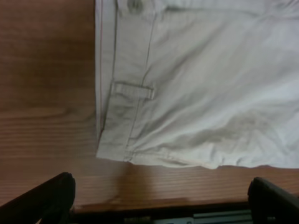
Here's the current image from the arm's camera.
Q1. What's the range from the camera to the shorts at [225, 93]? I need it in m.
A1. The camera is 0.288 metres from the shorts at [225, 93].

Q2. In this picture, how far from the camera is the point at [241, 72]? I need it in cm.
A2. 27.7 centimetres.

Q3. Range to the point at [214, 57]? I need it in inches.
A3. Depth: 10.5 inches.

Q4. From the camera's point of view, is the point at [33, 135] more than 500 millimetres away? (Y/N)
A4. N

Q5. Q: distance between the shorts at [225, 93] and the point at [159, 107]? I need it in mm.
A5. I get 98 millimetres.

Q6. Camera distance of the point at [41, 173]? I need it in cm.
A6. Close to 32.8 centimetres.

